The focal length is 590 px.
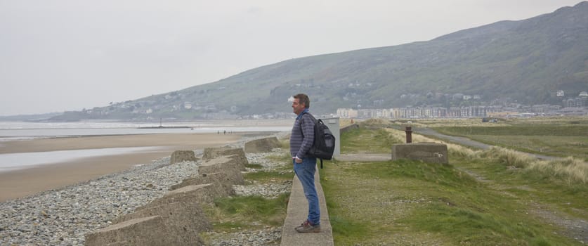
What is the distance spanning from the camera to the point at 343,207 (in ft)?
33.5

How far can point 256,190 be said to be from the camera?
1357 centimetres

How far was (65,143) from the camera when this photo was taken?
188ft

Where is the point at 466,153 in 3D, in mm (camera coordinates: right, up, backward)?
(7114, -1258, -24438)

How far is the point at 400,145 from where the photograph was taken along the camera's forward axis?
57.2 ft

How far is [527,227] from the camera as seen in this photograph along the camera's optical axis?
31.3 ft

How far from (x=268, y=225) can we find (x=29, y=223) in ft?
15.8

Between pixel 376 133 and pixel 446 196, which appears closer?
pixel 446 196

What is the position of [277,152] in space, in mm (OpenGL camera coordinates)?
(-767, -1417, -28172)

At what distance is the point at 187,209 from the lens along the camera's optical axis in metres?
8.47

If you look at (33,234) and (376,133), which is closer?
(33,234)

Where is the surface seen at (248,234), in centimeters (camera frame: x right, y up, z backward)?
(-68, -165, -878)

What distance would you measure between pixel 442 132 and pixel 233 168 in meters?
46.9

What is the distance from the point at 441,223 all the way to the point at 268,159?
15.6 metres

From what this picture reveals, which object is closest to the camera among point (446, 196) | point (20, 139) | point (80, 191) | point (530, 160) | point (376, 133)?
point (446, 196)

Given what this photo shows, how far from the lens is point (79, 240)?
366 inches

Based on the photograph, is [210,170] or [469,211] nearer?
[469,211]

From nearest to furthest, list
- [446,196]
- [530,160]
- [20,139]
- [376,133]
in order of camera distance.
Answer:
[446,196] < [530,160] < [376,133] < [20,139]

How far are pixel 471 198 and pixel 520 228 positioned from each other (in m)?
3.14

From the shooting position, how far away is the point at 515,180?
1711cm

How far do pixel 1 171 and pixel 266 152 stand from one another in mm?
12385

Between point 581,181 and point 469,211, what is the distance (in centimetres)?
798

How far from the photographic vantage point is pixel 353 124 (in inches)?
2462
